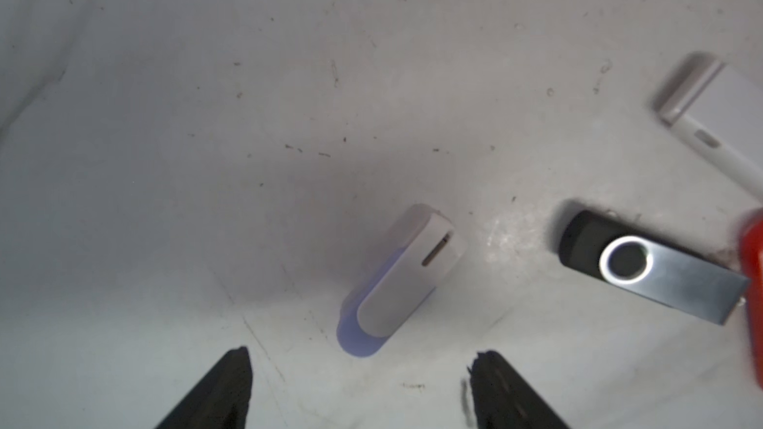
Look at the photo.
### How long is the silver drive? Tell me briefly.
About 4.5 cm.

### I'd like to know the width of the silver drive. Tell me briefly.
Approximately 1.7 cm.

